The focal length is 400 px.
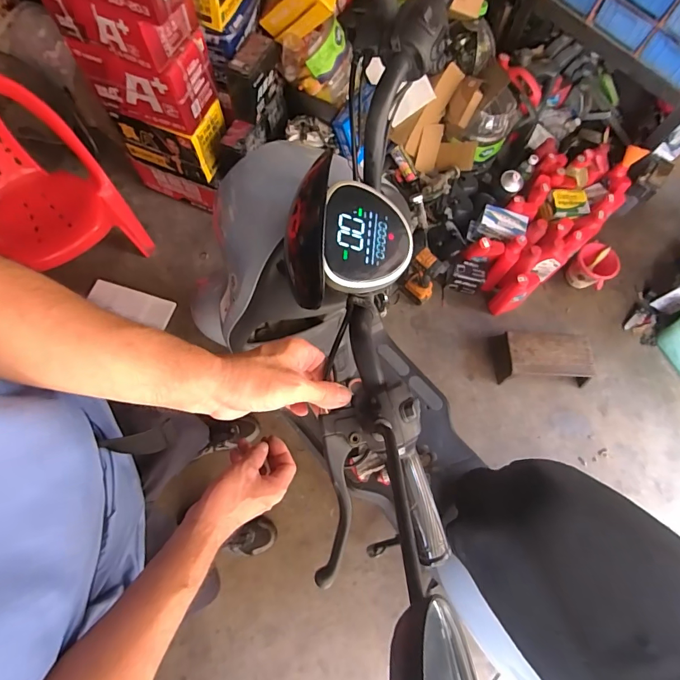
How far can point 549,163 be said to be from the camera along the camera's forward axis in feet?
5.338

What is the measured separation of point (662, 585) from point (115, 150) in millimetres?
2130

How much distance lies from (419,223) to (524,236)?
39.5cm

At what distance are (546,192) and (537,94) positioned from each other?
482mm

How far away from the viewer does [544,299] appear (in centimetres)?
166.6

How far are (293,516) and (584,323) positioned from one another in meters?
1.363

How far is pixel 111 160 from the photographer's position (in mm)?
1718

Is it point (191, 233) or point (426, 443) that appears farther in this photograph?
point (191, 233)

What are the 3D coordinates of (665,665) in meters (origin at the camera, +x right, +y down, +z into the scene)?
(0.412, 0.412, 0.508)

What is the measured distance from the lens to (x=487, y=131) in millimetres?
1541

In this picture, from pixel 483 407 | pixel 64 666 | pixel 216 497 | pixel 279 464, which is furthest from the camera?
pixel 483 407

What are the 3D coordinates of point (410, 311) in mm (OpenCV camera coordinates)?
(283, -116, 1619)

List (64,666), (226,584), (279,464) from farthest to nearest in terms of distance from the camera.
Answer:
(226,584) → (279,464) → (64,666)

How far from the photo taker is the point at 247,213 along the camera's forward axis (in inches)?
28.93

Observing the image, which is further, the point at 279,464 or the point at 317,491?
the point at 317,491

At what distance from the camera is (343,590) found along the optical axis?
1.270m

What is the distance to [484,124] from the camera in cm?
152.6

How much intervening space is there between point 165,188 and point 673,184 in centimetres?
235.5

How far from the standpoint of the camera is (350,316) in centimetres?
46.7

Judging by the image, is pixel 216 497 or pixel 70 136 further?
pixel 70 136

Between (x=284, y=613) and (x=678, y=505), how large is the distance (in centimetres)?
136.5

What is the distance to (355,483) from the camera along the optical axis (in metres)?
0.982

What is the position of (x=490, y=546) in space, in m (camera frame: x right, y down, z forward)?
(0.231, 0.316, 0.617)
